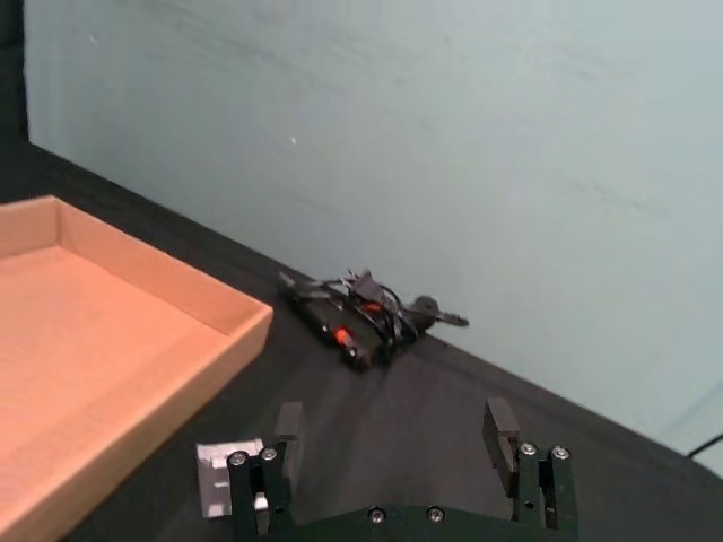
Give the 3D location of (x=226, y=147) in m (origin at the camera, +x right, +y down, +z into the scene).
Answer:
(-0.231, -0.215, 0.765)

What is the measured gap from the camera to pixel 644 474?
0.355 m

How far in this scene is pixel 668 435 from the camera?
0.711 metres

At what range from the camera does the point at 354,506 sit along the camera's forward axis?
9.69 inches

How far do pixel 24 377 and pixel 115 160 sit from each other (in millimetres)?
722

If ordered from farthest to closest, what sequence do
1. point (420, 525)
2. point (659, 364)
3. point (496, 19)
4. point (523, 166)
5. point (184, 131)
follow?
point (184, 131), point (659, 364), point (523, 166), point (496, 19), point (420, 525)

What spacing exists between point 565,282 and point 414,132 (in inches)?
12.68

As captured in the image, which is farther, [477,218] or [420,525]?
[477,218]

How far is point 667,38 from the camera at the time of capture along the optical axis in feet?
1.734

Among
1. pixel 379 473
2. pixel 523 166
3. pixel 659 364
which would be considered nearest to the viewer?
pixel 379 473

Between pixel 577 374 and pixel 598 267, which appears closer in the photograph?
pixel 598 267

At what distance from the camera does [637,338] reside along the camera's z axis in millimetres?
669

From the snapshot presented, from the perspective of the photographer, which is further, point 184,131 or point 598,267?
point 184,131

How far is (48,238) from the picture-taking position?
1.147 feet

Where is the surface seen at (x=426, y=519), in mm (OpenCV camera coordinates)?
(15, 57, 102)

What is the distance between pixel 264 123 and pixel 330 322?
0.485 m

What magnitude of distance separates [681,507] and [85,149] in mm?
1033

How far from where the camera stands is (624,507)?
1.039 ft

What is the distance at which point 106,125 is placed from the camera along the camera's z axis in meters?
0.827

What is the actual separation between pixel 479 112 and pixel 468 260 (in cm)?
22.3

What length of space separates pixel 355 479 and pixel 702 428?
697 millimetres

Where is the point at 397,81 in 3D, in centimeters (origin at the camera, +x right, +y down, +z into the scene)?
(5.3, -27.5, 64.2)

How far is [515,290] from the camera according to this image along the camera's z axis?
2.302 ft
